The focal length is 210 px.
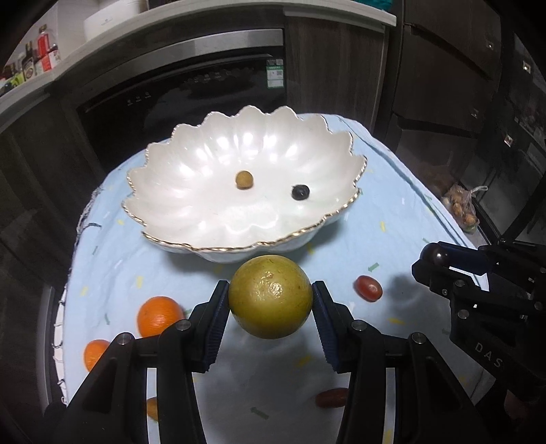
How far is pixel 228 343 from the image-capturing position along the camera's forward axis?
159mm

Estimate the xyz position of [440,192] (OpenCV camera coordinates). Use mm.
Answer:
(900, -218, 843)

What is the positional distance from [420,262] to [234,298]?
13.6cm

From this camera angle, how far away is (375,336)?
0.064 metres

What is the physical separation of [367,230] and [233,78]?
1.545 feet

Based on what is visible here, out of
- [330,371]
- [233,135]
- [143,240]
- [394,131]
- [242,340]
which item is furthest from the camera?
[394,131]

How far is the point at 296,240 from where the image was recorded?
0.155 metres

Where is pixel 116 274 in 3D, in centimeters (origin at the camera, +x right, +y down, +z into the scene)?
(-18.6, 4.9, 19.9)

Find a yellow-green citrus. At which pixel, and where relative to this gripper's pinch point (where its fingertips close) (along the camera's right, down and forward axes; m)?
(270, 296), offset (0.000, -0.006, -0.038)

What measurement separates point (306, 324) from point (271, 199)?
0.151 meters

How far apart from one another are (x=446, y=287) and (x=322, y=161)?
222mm

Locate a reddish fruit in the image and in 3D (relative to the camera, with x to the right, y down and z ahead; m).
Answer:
(331, 397), at (0.044, 0.121, 0.116)

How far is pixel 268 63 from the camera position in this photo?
1.304 feet

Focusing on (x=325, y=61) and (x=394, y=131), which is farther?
(x=394, y=131)

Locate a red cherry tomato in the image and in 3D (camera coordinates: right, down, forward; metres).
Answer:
(368, 289), at (0.087, 0.050, 0.172)

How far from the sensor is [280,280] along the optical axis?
9.7cm

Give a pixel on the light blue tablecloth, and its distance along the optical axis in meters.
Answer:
[392,212], 0.238 meters

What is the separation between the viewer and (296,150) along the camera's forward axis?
0.300m

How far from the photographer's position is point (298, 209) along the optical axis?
241 millimetres

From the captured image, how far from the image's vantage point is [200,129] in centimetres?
29.4

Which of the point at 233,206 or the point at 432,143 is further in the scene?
the point at 432,143
